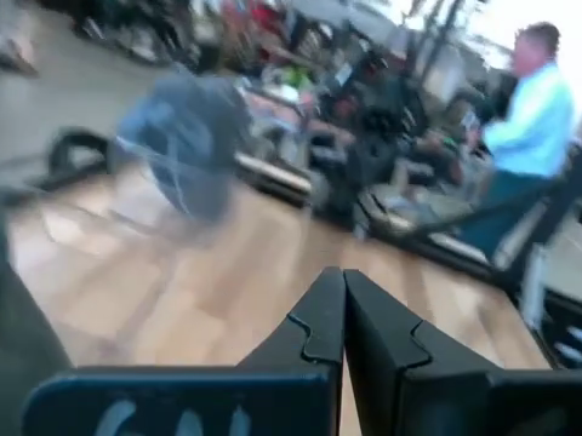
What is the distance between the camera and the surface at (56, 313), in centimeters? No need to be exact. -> Approximately 38 cm
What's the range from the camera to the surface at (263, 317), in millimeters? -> Approximately 471 mm
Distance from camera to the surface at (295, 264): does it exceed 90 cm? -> No
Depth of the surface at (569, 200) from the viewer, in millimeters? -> Approximately 664 mm
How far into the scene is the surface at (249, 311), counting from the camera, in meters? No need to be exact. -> Approximately 0.47 m
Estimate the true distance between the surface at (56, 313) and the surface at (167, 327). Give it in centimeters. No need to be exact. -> Approximately 10 cm
